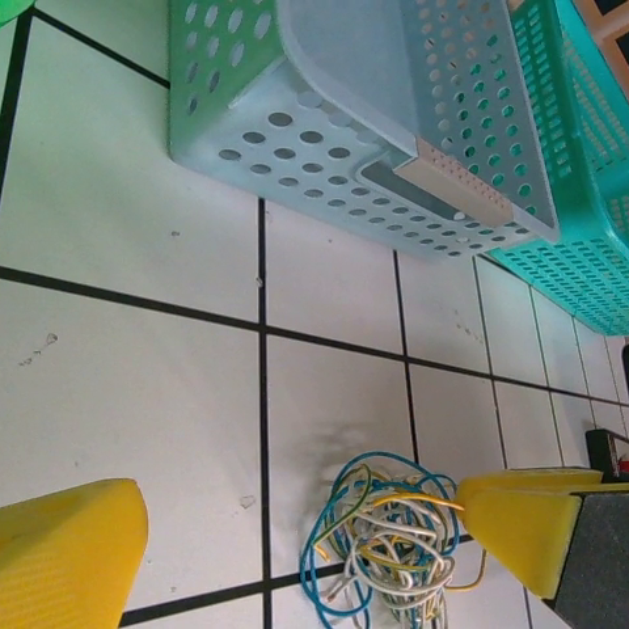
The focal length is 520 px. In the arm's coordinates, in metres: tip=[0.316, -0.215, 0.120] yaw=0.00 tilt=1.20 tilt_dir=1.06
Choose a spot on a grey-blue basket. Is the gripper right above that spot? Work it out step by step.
Grey-blue basket: pixel (370, 118)
Spot straight below the gripper: (110, 537)
Error right in the image ≈ 0.014 m
Error up in the image ≈ 0.128 m
Image right, in the arm's axes = (cos(yaw), sin(yaw)) = (cos(0.00), sin(0.00)) = (1.000, 0.000)
Image up, in the arm's axes = (-sin(yaw), cos(yaw)) = (0.000, 1.000)
Move = error right × image right + error up × image up = 0.014 × (1.000, 0.000) + 0.128 × (0.000, 1.000) = (0.014, 0.128) m
Goal = tip + move = (0.316, -0.215) + (0.014, 0.128) = (0.330, -0.087) m
Length of the move = √(0.014² + 0.128²) = 0.129 m
Lined up (within 0.02 m)? 0.129 ≥ 0.02, so no
